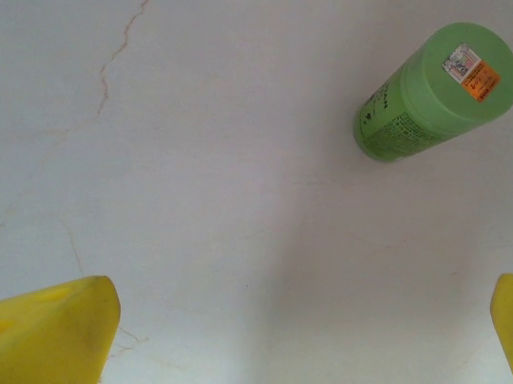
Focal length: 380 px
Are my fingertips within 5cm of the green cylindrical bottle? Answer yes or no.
no
